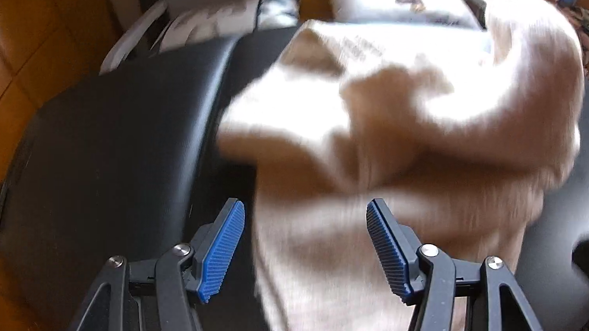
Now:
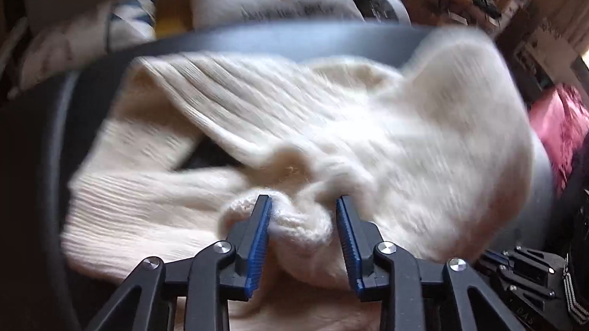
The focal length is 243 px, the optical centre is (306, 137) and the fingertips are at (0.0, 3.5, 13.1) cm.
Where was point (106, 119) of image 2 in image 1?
[274, 61]
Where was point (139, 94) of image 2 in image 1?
[305, 47]
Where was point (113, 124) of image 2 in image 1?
[280, 64]
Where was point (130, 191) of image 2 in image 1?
[289, 108]
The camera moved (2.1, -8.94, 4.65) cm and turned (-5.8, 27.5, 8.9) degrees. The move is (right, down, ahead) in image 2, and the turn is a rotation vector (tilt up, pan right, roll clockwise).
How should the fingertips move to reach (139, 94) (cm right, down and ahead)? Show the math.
In image 1: (305, 47)
Lens distortion: noticeable, but triangulation still works here
Without the rotation = (305, 47) rotated by (5.8, -27.5, -8.9) degrees = (155, 13)
Shift in y = 13 − 94 = -81 px
Pixels from centre = 13 − 137 = -124 px
Depth = (focal length × move down − pixels from centre × move ahead) / shift = (243 × (-8.94) − (-124) × 4.65) / (-81) = (-2172.42 − (-576.6)) / (-81) = -1595.82 / (-81) = 19.7 cm
Right of the camera ≈ -16.6 cm
Down from the camera ≈ -4.3 cm
Offset = (right, down, depth) − fingertips = (-16.6, -4.3, 19.7) − (0.0, 3.5, 13.1) = (-16.6, -7.8, 6.6) cm
Between the fingers? no
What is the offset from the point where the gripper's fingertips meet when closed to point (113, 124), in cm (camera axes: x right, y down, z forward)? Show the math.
In image 1: (280, 64)
Lens distortion: noticeable, but triangulation still works here
Without the rotation = (280, 64) rotated by (5.8, -27.5, -8.9) degrees = (123, 34)
Shift in y = 34 − 124 = -90 px
Pixels from centre = 34 − 137 = -103 px
Depth = (focal length × move down − pixels from centre × move ahead) / shift = (243 × (-8.94) − (-103) × 4.65) / (-90) = (-2172.42 − (-478.95)) / (-90) = -1693.47 / (-90) = 18.8 cm
Right of the camera ≈ -19.6 cm
Down from the camera ≈ -1.4 cm
Offset = (right, down, depth) − fingertips = (-19.6, -1.4, 18.8) − (0.0, 3.5, 13.1) = (-19.6, -4.9, 5.7) cm
Between the fingers? no
